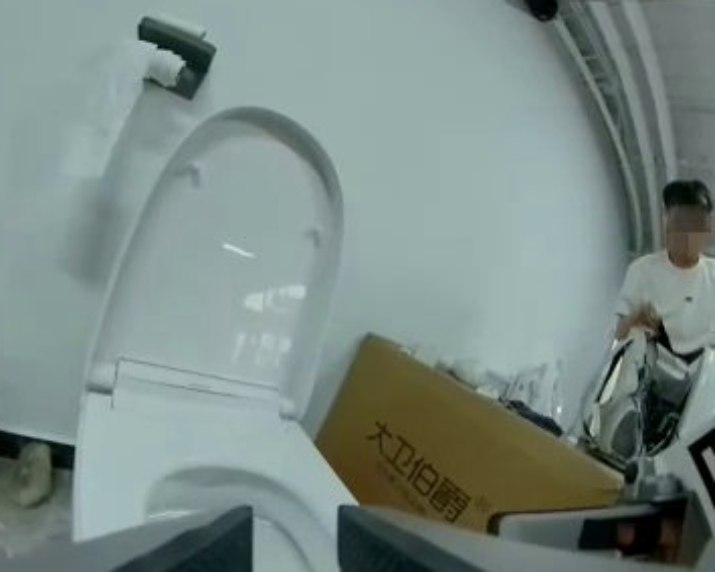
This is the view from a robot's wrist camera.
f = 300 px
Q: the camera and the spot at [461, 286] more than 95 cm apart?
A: Yes
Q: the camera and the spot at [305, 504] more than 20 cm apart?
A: Yes
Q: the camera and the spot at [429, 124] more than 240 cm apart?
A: No
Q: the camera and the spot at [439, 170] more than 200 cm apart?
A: No
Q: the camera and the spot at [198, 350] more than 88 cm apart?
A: No
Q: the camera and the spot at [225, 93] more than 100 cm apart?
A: No
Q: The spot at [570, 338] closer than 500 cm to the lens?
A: Yes
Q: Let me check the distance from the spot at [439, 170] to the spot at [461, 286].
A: 43.6 cm
